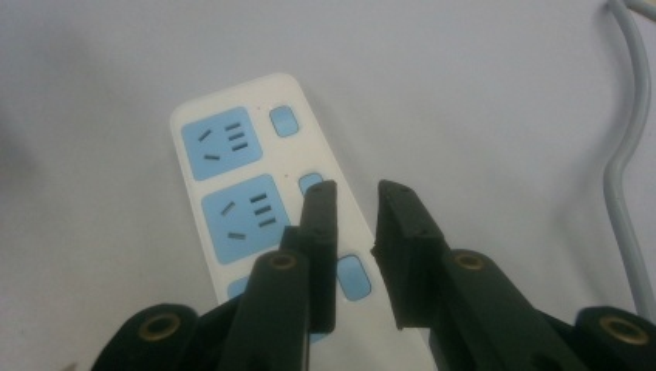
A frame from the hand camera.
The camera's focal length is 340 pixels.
Q: Camera distance of the point at x=468, y=237 in cm? Leave out the unit.
A: 17.8
Q: Depth reading at the point at x=252, y=142 in cm? Leave out the unit.
A: 16.6
Q: How far apart are the strip at x=231, y=206 and the point at x=242, y=116 in real space, point to point in cm? Leave out the unit.
A: 4.9
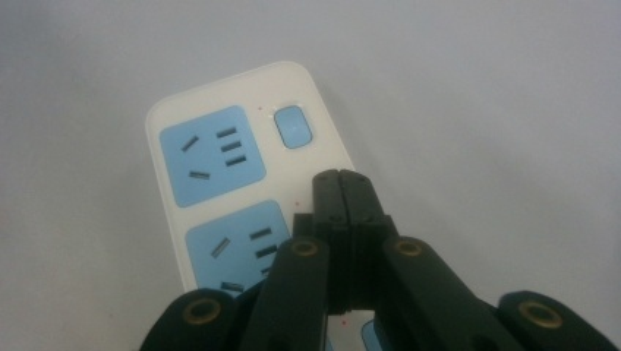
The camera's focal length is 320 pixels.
Q: Camera distance of the small blue switch at x=293, y=126 in cm? Leave out the unit.
A: 12.6
Q: Depth reading at the point at x=426, y=75 in cm? Leave out the unit.
A: 16.8
Q: How far apart are the point at x=617, y=142 and the small blue switch at x=293, y=126 in real space, point to point in cm? Leave out the unit.
A: 16.1
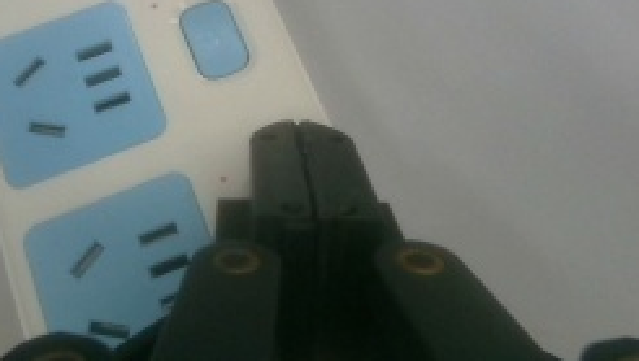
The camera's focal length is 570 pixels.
Q: Camera distance of the blue switch at x=214, y=40 in cm? Leave out the unit.
A: 11.9
Q: Depth reading at the point at x=164, y=284 in cm? Leave out the unit.
A: 10.6
Q: How far apart are the point at x=300, y=27 and the blue switch at x=214, y=40 in real space, point to point in cm? Leave out the unit.
A: 4.0
